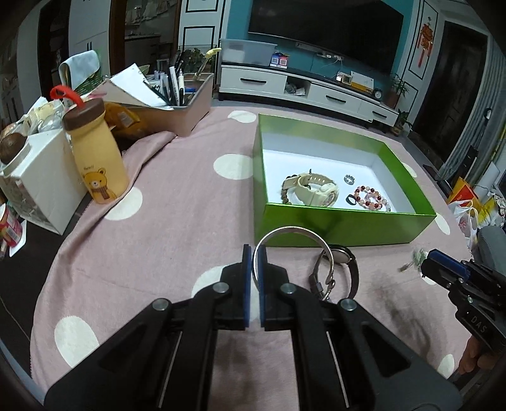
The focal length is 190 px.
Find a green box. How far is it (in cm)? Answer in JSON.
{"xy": [354, 227], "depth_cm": 19.8}
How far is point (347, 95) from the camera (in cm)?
158.4
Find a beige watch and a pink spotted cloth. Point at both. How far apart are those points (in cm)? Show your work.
Beige watch: pixel (324, 196), depth ≈ 24.1 cm
Pink spotted cloth: pixel (192, 224), depth ≈ 22.9 cm
Gap across the image ≈ 17.0 cm
Depth gap = 24.1 - 22.9 = 1.2 cm
Straight-line distance = sqrt(gap across the image^2 + depth gap^2) = sqrt(17.0^2 + 1.2^2) = 17.0 cm
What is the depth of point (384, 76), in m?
1.579
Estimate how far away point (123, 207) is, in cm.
22.7
